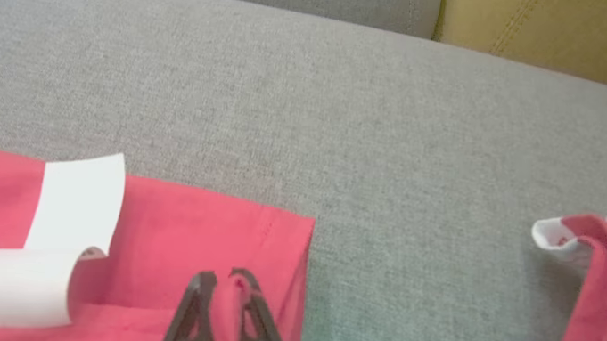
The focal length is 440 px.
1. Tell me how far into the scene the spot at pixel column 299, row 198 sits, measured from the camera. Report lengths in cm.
17.5
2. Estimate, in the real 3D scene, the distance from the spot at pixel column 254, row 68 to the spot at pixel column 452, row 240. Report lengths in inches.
4.8
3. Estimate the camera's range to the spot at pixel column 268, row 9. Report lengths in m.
0.284
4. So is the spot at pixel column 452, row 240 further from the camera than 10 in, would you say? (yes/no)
No
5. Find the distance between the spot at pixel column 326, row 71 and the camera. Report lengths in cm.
23.7
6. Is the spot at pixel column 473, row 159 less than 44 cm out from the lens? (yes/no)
Yes
